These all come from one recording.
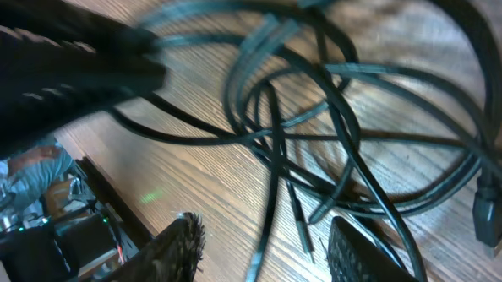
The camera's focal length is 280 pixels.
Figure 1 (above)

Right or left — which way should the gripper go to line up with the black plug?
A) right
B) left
A)
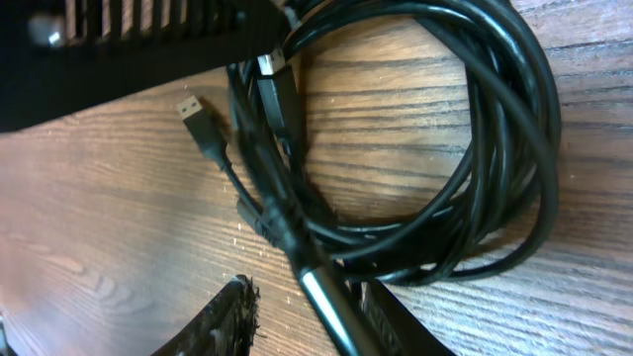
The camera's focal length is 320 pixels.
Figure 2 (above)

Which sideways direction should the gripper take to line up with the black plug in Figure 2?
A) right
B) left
B)
